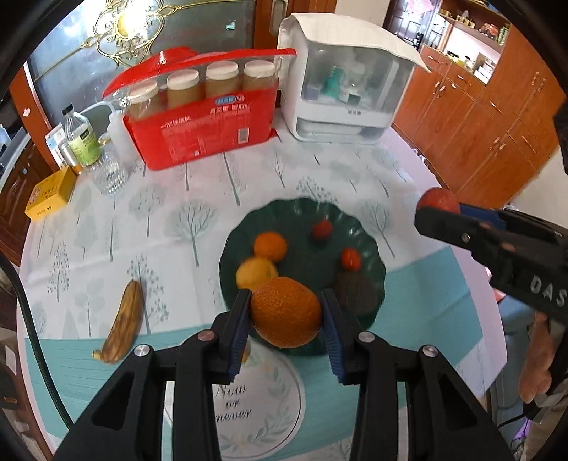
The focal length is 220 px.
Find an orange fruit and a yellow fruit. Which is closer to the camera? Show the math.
Orange fruit: at (270, 245), depth ~ 29.5 cm
Yellow fruit: at (256, 272), depth ~ 26.0 cm
Compare the depths: 26.0 < 29.5
Closer: yellow fruit
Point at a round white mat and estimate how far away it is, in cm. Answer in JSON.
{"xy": [262, 397], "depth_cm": 23.5}
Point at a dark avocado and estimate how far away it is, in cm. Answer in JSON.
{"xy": [356, 293], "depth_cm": 25.9}
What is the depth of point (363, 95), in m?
0.366
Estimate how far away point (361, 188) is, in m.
0.417
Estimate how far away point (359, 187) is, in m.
0.418
